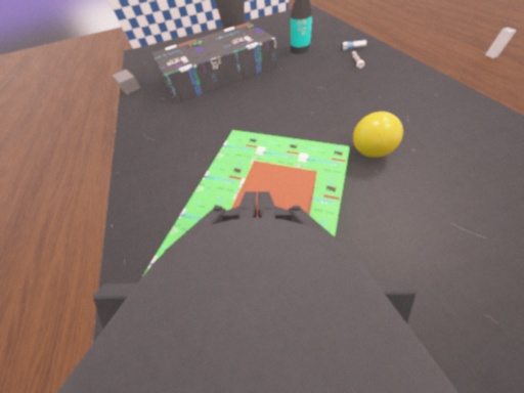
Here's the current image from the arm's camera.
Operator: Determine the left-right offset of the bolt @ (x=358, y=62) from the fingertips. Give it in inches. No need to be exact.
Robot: 8 in to the right
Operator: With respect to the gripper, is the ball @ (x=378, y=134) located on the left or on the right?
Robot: Right
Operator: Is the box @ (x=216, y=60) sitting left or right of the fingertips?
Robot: Left
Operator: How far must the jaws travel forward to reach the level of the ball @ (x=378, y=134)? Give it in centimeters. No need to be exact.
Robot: 12 cm
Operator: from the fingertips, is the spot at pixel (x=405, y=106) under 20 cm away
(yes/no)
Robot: No
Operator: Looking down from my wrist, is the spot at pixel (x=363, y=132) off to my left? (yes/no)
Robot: No
